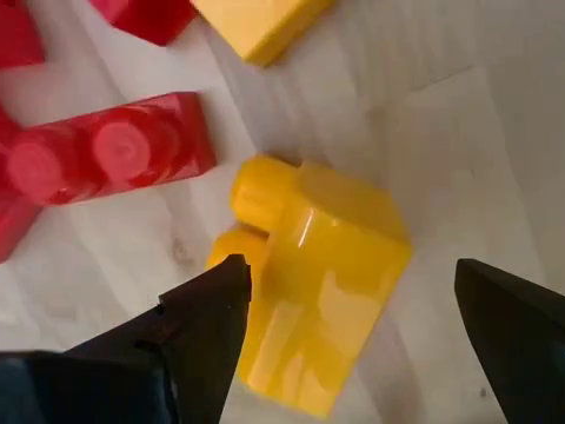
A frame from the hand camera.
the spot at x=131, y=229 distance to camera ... 17.9 cm
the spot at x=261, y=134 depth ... 15.7 cm
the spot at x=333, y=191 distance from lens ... 12.4 cm
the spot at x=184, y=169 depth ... 14.4 cm
